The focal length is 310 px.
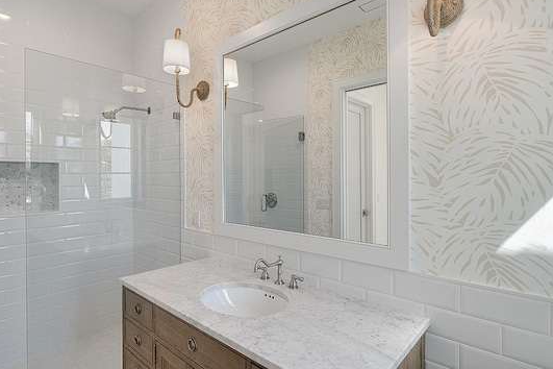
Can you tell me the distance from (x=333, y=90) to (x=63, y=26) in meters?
2.38

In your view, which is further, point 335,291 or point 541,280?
point 335,291

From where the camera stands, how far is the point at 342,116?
4.40 ft

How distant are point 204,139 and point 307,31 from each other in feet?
3.11

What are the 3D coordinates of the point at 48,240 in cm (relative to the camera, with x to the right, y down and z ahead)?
(-150, 37, 207)

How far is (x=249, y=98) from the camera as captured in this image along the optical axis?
1746mm

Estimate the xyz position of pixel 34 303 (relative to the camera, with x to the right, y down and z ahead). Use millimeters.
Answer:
(-1569, 773, 2052)

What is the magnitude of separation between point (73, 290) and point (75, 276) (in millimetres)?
98

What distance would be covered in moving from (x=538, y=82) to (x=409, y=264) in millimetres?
689

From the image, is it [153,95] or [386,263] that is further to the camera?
[153,95]

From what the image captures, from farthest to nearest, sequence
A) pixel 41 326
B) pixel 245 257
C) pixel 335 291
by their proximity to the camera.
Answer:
pixel 41 326 → pixel 245 257 → pixel 335 291

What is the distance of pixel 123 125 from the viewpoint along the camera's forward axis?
2201mm

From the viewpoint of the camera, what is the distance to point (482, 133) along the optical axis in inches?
38.2

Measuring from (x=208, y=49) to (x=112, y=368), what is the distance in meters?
2.18

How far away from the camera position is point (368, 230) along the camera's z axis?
1242 millimetres

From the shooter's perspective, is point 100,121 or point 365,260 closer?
point 365,260

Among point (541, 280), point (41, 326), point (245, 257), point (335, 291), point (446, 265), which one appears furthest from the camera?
point (41, 326)

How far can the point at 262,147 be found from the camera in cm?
170

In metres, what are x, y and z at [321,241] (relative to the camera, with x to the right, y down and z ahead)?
(0.20, 0.25, 1.38)

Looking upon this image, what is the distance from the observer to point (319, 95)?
1.42m

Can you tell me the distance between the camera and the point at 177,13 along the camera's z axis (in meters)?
2.26

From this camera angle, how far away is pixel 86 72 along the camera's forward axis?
2.05 m

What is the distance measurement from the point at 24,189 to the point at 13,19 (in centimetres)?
123
